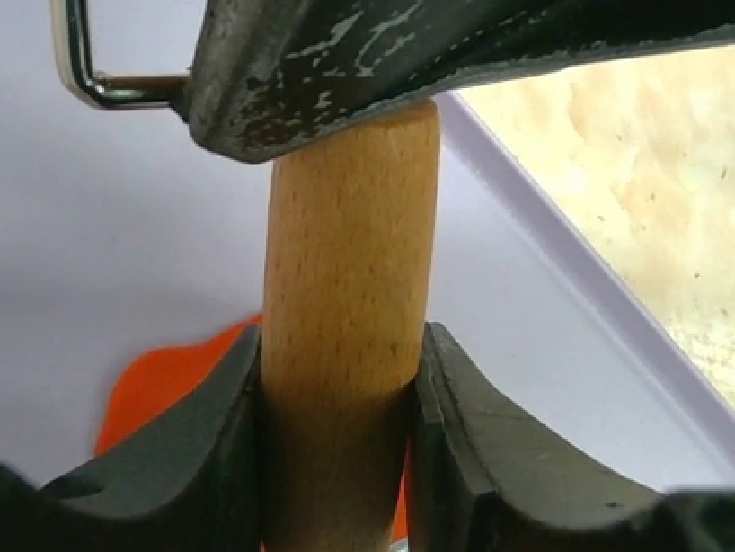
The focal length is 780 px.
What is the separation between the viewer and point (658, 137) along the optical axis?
0.934 feet

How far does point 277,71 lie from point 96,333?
154 millimetres

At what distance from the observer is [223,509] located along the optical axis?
7.3cm

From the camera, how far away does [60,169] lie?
0.206 m

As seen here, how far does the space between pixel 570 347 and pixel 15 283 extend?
6.58 inches

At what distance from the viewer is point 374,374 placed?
0.110 m

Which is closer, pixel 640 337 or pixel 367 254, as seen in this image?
pixel 367 254

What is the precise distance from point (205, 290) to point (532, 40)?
157mm

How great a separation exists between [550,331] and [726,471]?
80 millimetres

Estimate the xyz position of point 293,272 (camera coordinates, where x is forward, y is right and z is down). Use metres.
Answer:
(0.106, -0.010, -0.001)

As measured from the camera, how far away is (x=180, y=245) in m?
0.215

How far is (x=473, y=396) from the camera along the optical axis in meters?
0.109

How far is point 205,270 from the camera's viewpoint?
216 millimetres

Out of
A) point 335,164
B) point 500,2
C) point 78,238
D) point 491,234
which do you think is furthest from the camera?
point 491,234

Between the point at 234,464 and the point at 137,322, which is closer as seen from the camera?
the point at 234,464

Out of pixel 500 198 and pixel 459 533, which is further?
pixel 500 198

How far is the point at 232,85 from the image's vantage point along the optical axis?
0.069 metres

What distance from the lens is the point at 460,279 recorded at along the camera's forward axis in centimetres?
24.4

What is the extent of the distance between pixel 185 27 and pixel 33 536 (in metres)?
0.210

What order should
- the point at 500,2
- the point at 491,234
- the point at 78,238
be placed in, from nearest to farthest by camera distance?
the point at 500,2 < the point at 78,238 < the point at 491,234

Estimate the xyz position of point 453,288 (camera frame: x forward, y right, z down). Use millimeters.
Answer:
(242, 26, 4)

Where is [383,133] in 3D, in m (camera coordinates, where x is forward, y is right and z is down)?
(0.098, 0.002, -0.018)

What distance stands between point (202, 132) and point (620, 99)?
0.235 meters
